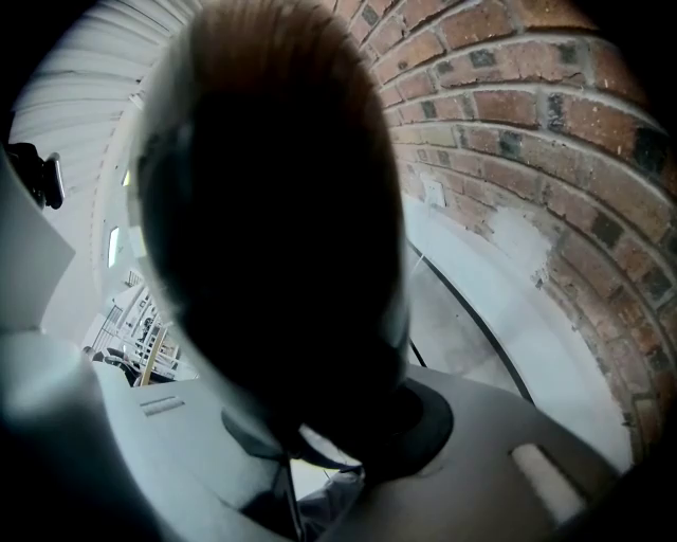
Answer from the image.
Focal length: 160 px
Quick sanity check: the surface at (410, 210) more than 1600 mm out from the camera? nope
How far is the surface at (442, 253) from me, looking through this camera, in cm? 62.3 cm
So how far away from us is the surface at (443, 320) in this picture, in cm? 62.7 cm
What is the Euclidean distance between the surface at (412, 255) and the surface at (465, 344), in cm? 54.5 cm
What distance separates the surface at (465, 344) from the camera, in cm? 52.4 cm
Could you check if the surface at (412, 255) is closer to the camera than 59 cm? nope
